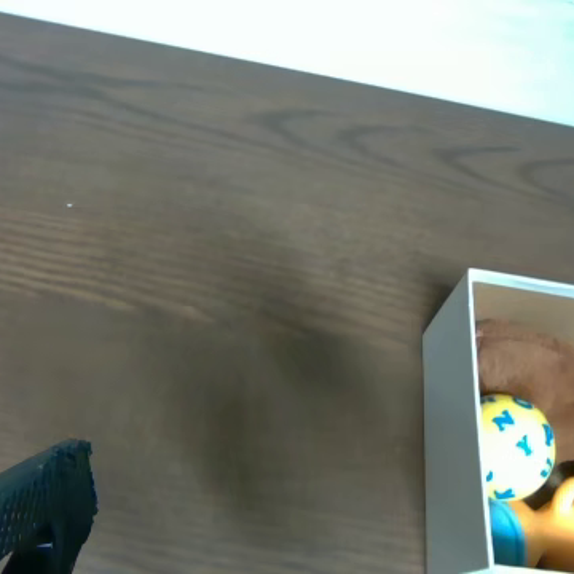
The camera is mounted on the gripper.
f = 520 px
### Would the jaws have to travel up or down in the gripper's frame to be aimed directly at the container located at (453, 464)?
Down.

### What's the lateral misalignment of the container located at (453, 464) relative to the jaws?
Right 0.075 m.

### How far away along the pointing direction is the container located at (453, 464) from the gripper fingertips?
~0.170 m.

